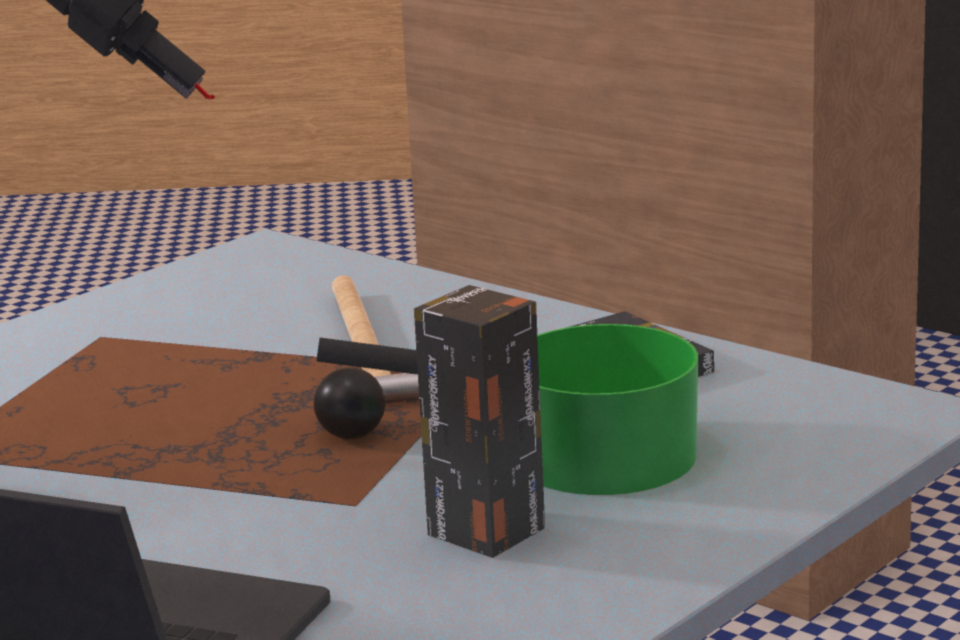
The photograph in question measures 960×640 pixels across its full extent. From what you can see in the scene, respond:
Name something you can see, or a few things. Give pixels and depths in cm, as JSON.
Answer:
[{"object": "ball", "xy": [349, 402], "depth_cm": 190.1}, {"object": "pot", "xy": [594, 424], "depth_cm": 177.7}]

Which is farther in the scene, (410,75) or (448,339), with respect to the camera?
(410,75)

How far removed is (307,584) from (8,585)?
0.296m

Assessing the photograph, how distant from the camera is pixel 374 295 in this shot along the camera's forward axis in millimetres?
2313

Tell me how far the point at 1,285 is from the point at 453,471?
3.327m

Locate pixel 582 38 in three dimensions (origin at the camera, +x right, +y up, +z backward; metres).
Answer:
(0.153, 0.421, -3.124)

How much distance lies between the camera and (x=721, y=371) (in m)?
2.055

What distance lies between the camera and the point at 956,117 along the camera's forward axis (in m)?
4.106

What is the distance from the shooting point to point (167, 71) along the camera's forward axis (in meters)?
1.702

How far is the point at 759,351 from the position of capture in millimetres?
2101

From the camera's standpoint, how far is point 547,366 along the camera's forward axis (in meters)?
1.919

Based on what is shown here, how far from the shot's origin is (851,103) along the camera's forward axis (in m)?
2.963

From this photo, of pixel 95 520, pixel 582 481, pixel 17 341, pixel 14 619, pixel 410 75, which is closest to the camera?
pixel 95 520

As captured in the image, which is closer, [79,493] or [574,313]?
[79,493]

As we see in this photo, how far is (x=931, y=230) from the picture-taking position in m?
4.220

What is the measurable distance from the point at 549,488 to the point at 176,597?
358 millimetres

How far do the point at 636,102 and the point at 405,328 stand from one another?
99.2 centimetres

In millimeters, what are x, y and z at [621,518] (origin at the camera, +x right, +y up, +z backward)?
(119, -167, -1757)
